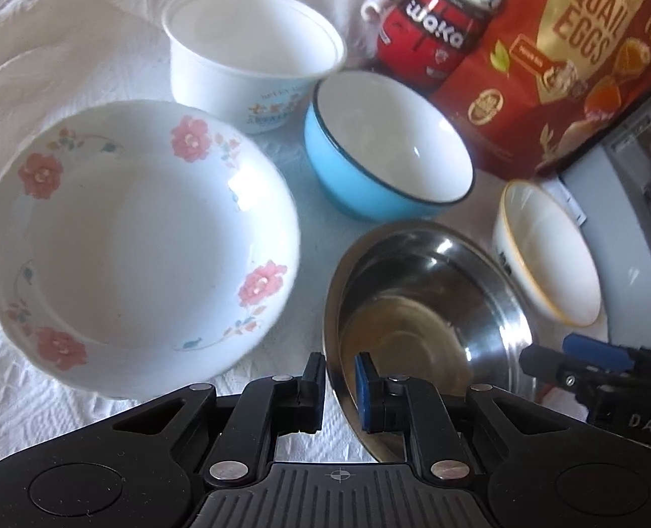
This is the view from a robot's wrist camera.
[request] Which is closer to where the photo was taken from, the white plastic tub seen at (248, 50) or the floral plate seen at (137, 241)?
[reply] the floral plate
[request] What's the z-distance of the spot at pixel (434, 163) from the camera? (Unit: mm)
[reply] 295 mm
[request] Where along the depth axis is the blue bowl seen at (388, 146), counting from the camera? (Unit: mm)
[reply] 304 mm
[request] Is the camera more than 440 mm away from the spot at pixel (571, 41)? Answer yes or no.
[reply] no
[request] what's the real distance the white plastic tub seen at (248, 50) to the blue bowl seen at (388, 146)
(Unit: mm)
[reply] 168 mm
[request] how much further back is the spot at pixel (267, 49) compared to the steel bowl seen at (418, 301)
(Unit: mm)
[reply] 61 mm
